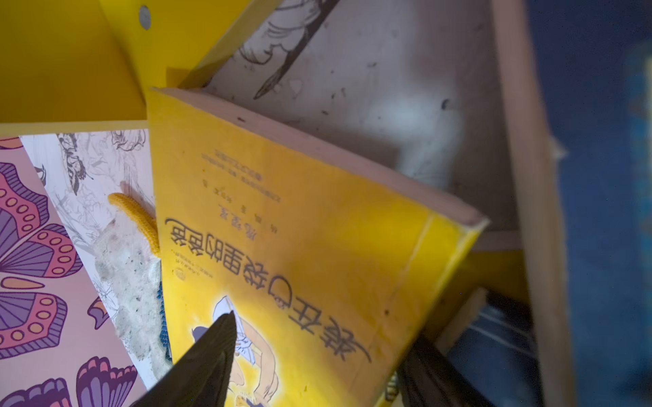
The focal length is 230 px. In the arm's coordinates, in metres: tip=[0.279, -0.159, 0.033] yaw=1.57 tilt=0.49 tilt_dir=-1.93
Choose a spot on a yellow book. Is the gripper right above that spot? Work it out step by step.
Yellow book: at (304, 239)
Where the gripper would land: (315, 328)
Error right in the picture ≈ 0.000 m
Error up in the picture ≈ 0.042 m
Picture right, in the arm's axes = (cos(yaw), sin(yaw)) = (cos(1.57), sin(1.57)) = (0.001, 1.000)
Picture up, in the arm's axes = (-sin(yaw), cos(yaw)) = (-1.000, 0.001)
Move = error right · picture right + error up · picture up = 0.000 · (0.001, 1.000) + 0.042 · (-1.000, 0.001) = (-0.042, 0.000) m
Target = tip + move = (0.279, -0.159) + (-0.042, 0.000) = (0.237, -0.159) m
Length of the move = √((-0.042)² + 0.000²) = 0.042 m
Lined up (within 0.02 m)? 0.042 ≥ 0.02, so no
